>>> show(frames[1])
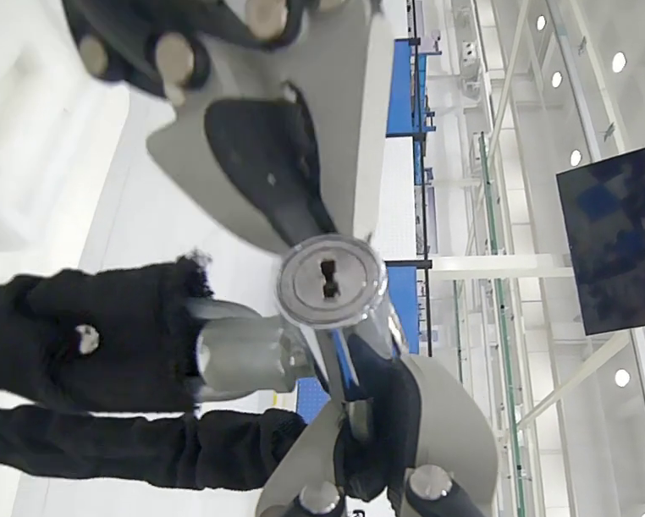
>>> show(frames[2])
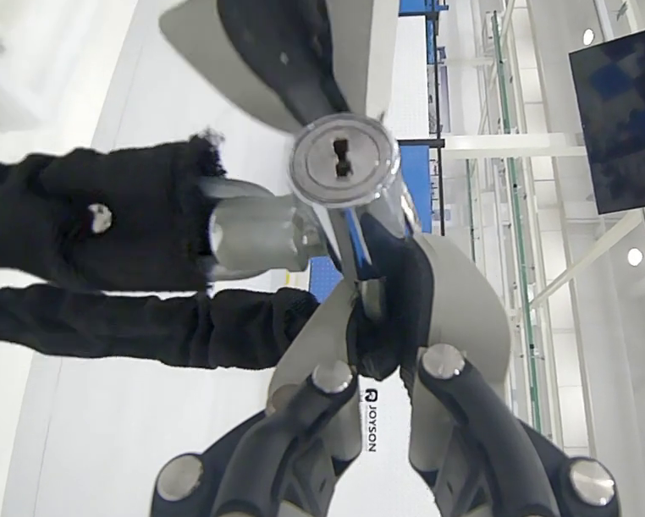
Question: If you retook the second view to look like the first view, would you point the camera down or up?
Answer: Up

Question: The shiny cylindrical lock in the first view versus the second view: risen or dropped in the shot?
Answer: Dropped

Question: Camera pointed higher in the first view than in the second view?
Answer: Yes

